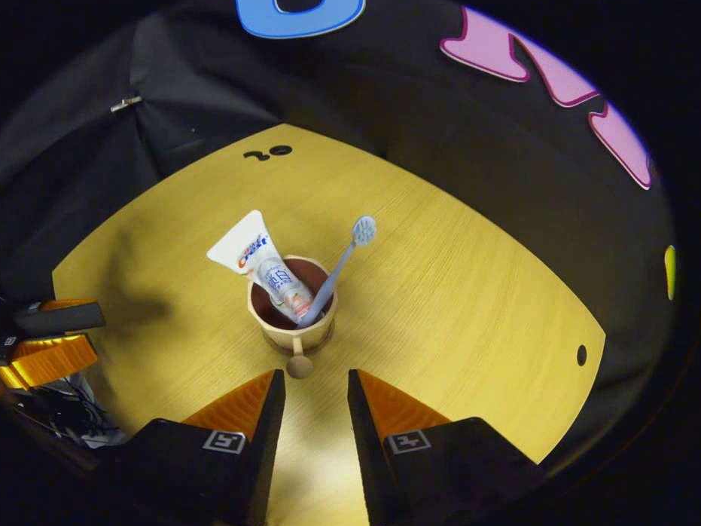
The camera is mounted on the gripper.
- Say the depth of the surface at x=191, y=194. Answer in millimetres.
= 412
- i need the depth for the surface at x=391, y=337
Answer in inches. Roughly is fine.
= 11
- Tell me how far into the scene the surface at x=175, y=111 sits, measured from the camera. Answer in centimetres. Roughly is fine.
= 48
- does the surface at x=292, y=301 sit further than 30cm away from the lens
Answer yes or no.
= No.
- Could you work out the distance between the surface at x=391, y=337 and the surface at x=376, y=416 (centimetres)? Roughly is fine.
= 20
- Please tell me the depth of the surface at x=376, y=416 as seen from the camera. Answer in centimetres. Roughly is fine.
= 9
